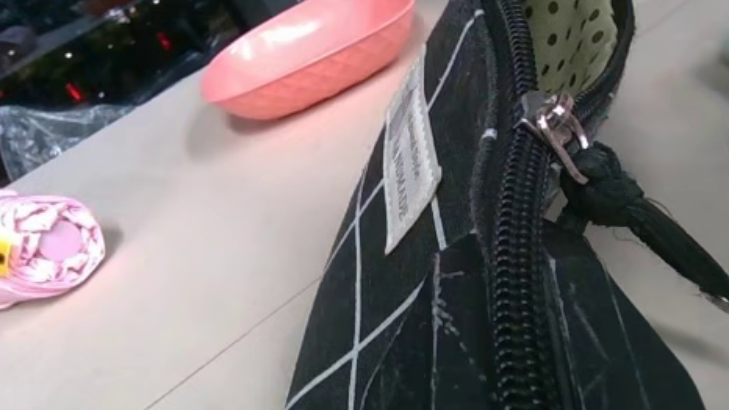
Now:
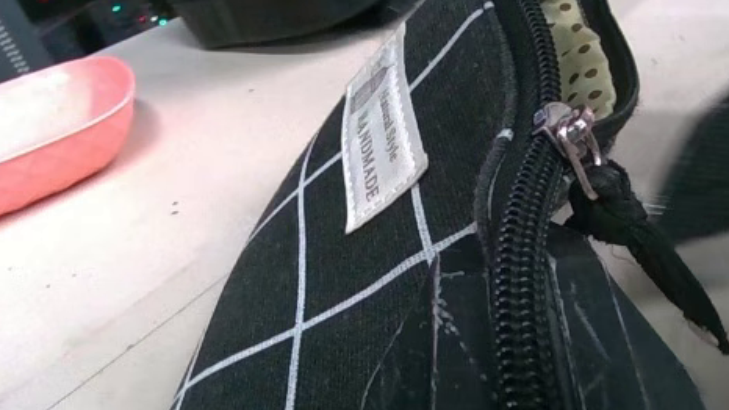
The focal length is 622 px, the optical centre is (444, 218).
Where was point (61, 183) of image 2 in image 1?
[360, 79]
